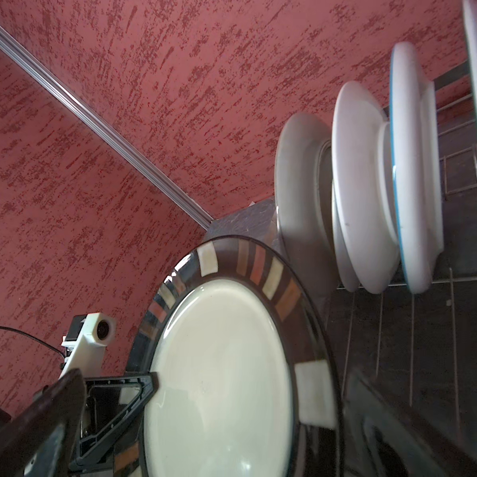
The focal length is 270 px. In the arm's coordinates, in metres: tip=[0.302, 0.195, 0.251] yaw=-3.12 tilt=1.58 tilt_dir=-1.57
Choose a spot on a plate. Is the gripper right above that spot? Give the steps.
Plate: pixel (411, 90)
Spot straight below the gripper: (321, 460)
Error right in the image ≈ 0.156 m
Error up in the image ≈ 0.130 m
Image right, in the arm's axes = (cos(yaw), sin(yaw)) = (cos(-3.12), sin(-3.12)) = (-1.000, -0.022)
Image up, in the arm's axes = (-sin(yaw), cos(yaw)) = (0.022, -1.000)
Move = error right × image right + error up × image up = 0.156 × (-1.000, -0.022) + 0.130 × (0.022, -1.000) = (-0.153, -0.133) m
Goal = tip + move = (0.302, 0.195) + (-0.153, -0.133) = (0.149, 0.062) m
Length of the move = √((-0.153)² + (-0.133)²) = 0.203 m
Lined up (within 0.02 m)? 0.203 ≥ 0.02, so no
